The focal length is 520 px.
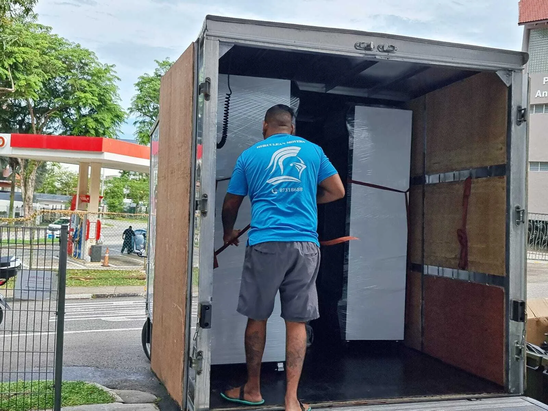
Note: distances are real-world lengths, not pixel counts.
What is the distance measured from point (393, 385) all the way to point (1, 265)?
3.84 m

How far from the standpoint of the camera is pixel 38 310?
372 cm

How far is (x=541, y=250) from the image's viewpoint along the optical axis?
73.1 ft

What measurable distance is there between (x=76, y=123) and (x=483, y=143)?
3035cm

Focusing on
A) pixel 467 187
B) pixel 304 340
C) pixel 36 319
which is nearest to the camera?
pixel 304 340

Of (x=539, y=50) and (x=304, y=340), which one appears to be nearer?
(x=304, y=340)

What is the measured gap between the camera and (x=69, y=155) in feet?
54.3

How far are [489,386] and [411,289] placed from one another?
1.47m

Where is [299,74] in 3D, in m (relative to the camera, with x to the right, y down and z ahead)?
(0.25, -1.25, 4.90)

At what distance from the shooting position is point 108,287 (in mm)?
11898

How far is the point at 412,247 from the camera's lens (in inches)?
203

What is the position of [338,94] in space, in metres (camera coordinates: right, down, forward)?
(0.68, -1.17, 5.43)

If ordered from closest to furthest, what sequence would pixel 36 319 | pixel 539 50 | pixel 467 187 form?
1. pixel 467 187
2. pixel 36 319
3. pixel 539 50

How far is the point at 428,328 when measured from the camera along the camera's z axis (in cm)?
480

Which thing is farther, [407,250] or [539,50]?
[539,50]

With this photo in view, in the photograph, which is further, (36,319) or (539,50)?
(539,50)

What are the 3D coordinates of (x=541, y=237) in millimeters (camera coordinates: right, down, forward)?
(12764, 1511, 24578)

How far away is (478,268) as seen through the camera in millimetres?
4047

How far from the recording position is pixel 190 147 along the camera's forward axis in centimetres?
317

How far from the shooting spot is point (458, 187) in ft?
14.5

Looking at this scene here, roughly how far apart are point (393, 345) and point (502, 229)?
1.95 m

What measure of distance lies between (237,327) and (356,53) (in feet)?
7.61

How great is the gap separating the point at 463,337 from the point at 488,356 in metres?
0.38
